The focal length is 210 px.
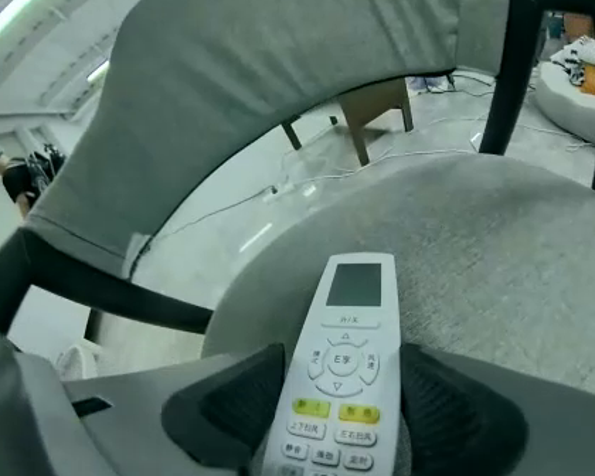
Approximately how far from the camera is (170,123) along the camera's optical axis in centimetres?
22.4

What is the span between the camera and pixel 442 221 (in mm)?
155

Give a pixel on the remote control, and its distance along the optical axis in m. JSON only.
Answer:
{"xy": [339, 381], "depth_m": 0.081}

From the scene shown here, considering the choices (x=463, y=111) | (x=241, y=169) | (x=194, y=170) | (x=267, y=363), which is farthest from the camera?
(x=241, y=169)

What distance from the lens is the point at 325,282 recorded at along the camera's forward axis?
126 mm

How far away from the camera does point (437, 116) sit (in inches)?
42.71

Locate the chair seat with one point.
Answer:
(556, 282)

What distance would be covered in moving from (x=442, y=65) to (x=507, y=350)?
0.965ft

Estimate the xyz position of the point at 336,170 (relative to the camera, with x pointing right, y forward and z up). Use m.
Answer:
(0.211, 1.170, 0.382)

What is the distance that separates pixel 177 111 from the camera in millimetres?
226

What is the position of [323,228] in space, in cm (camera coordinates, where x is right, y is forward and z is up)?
(2.8, 23.0, 1.0)

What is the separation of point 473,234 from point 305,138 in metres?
1.807

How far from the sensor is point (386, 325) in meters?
0.096

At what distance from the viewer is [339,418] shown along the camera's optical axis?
0.068 m

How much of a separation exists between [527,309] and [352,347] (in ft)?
0.361

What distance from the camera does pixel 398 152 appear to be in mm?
1014

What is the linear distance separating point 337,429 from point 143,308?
8.47 inches

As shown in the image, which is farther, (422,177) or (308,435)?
(422,177)

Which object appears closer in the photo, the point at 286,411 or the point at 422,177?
the point at 286,411
